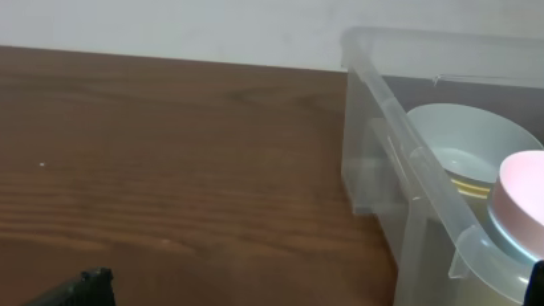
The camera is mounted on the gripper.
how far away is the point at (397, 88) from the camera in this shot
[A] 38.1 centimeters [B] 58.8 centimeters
A
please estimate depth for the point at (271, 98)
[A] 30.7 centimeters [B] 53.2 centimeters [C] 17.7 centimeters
B
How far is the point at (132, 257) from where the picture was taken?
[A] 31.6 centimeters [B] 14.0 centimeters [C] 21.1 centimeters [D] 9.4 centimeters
A
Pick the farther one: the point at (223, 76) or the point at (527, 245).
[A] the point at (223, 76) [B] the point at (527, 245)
A
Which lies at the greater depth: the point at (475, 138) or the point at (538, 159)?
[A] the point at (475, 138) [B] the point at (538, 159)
A
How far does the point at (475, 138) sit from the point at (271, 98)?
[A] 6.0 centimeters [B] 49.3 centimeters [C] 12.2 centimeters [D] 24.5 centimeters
D
